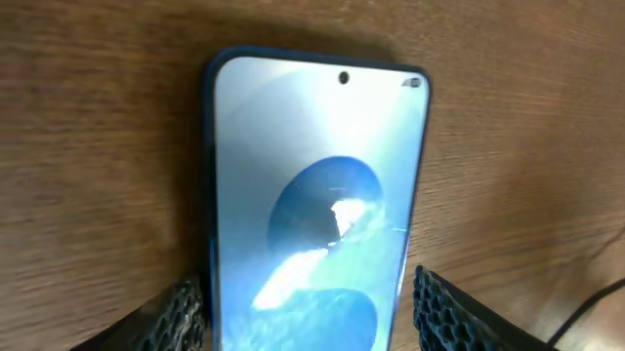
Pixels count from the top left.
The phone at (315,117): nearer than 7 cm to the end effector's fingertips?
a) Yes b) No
a
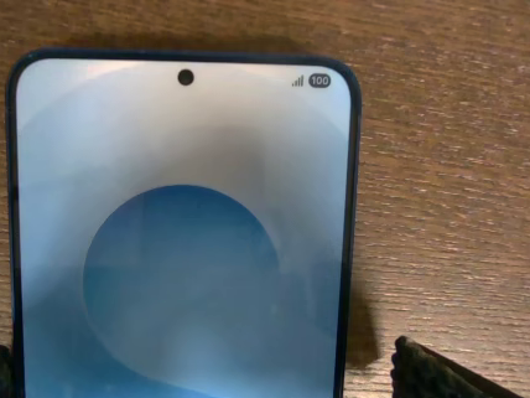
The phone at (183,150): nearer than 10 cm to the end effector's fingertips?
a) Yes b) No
a
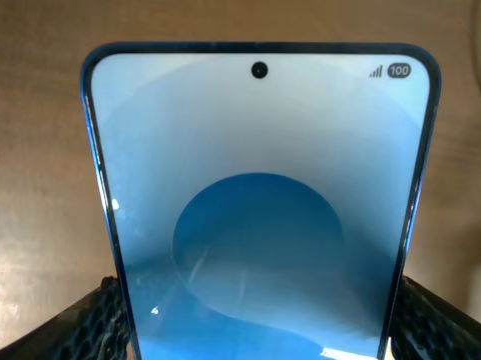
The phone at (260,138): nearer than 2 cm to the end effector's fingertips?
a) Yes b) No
b
